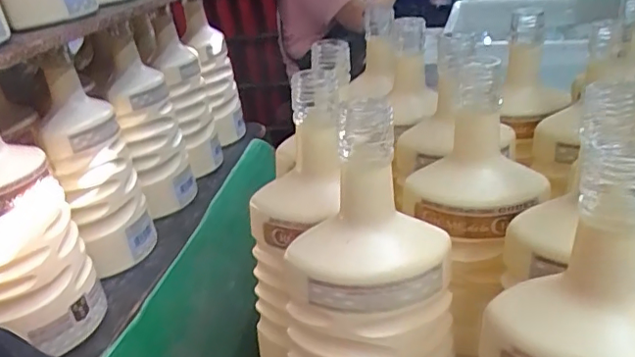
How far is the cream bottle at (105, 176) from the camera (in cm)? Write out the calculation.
Edge pixels: (45, 54), (136, 264)
Actual size ~ 22.9 cm
Apparent size = sqrt((136 - 45)**2 + (264 - 54)**2) = 229 px
Focal length ~ 550 px
Distance = focal length * actual size / apparent size = 550 * 22.9 / 229 = 55.0 cm
